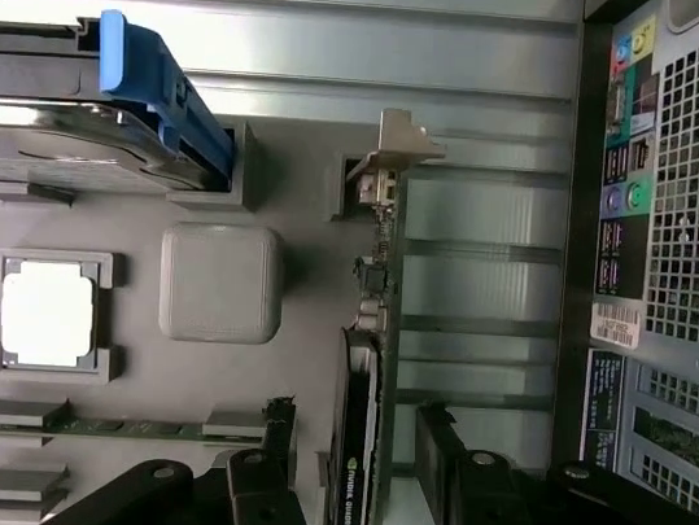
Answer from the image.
(1) The gpu seen at (358, 366) and the spot at pixel (340, 46): which of them is farther from the lens?
Solution: spot at pixel (340, 46)
(2) is the spot at pixel (519, 106) nearer to camera compared to the spot at pixel (650, 136)
Solution: Nope
(3) Length of the straight line joining the grey moulded parts tray seen at (305, 283) and the spot at pixel (354, 75)? Report lengths in centimeters. No need to be exact.
Solution: 11
(4) please estimate depth for the grey moulded parts tray seen at (305, 283)
Report lengths in centimeters. No need to be exact.
Solution: 26
